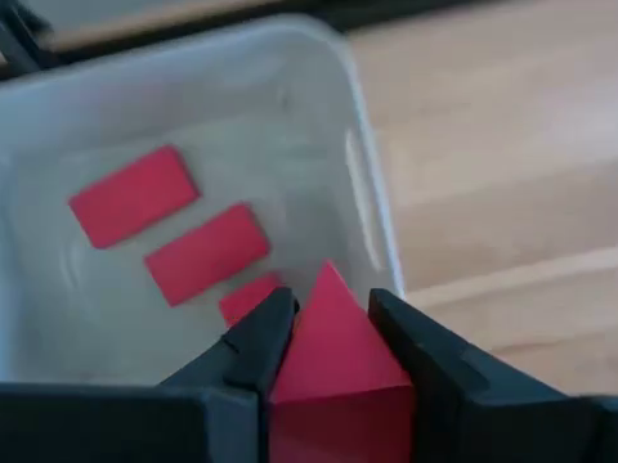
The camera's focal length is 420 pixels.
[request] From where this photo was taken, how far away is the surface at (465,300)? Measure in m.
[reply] 0.239 m
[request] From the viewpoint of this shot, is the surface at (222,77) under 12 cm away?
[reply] no
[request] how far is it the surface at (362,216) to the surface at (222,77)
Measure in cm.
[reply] 8.8 cm
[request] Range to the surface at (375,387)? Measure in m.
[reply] 0.067 m
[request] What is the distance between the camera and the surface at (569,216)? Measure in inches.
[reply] 9.5 in
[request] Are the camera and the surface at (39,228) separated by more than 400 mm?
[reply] no
